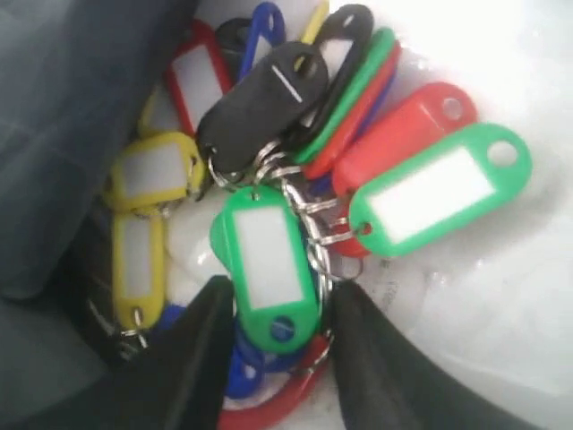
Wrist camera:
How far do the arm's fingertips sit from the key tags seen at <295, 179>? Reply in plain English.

The distance from the fingertips to the key tags seen at <295, 179> is 3.9 cm.

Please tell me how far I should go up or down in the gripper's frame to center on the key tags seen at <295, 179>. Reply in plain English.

The gripper's vertical error to the key tags seen at <295, 179>, expressed in its own frame, is 3.0 cm up.

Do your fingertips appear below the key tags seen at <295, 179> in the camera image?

Yes.

